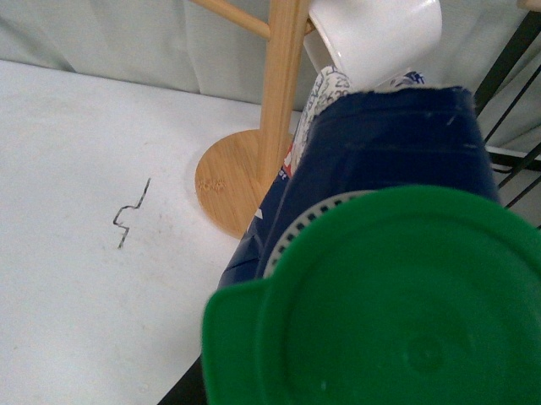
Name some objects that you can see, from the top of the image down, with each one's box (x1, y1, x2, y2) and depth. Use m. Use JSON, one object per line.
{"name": "white mug", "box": [304, 0, 442, 89], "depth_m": 0.187}
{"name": "wooden mug rack", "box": [192, 0, 314, 238], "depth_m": 0.296}

